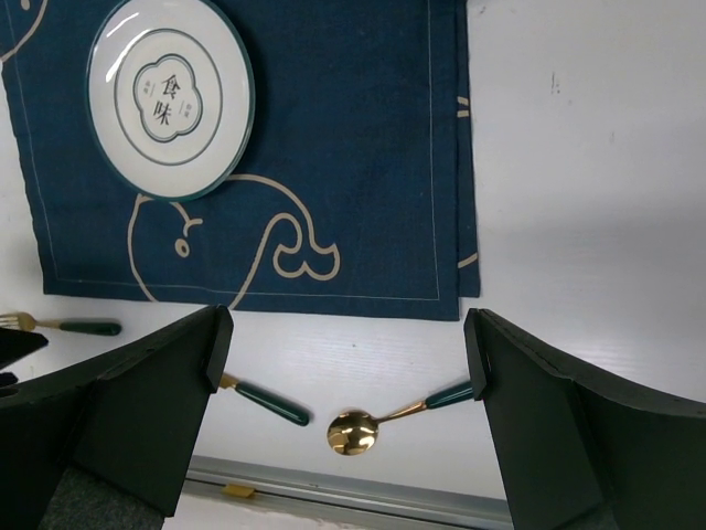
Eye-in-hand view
Q: What side-to-side motion aligns the claw with the fork at <96, 328>?
[a] 28.9 centimetres to the left
[b] 28.9 centimetres to the right
A: [a] 28.9 centimetres to the left
Q: left/right distance from the fingertips to the placemat at <339, 218>
A: 1.5 centimetres to the left
Q: What's the sideways correction so the jaws line up with the spoon handle at <461, 392>?
[a] 8.7 centimetres to the right
[b] 8.7 centimetres to the left
A: [a] 8.7 centimetres to the right
Q: Teleop check — nudging the hand 11 centimetres forward, would it still be short of the spoon handle at <461, 392>?
[a] No
[b] Yes
A: [a] No
Q: Quick check: fingertips to the placemat at <339, 218>, along the approach axis, how far?
[a] 18.1 centimetres
[b] 75.8 centimetres
[c] 37.1 centimetres
A: [a] 18.1 centimetres
